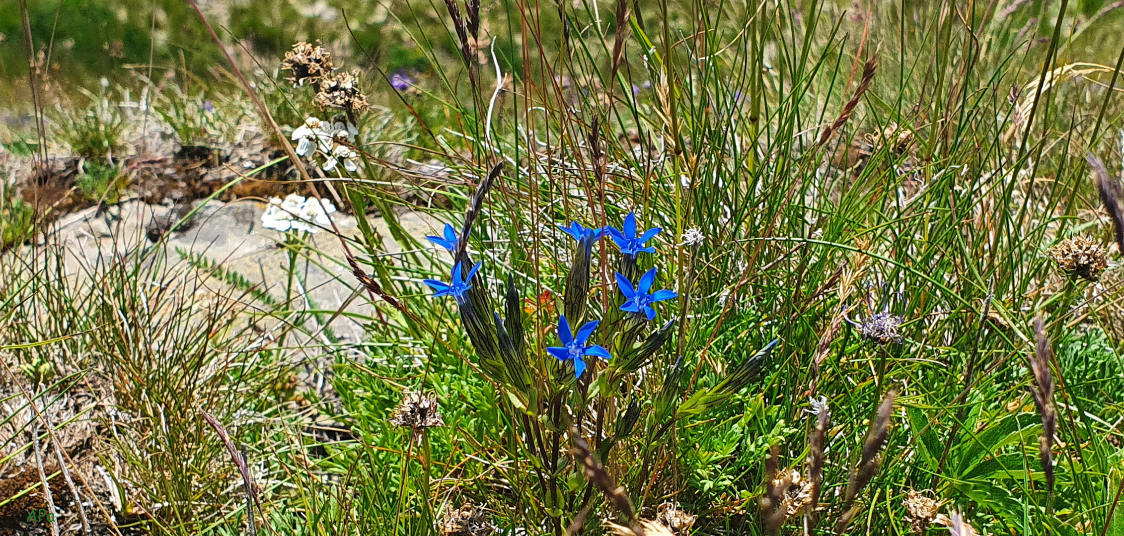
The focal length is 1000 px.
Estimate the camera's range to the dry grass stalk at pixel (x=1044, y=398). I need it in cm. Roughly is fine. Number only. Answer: 23
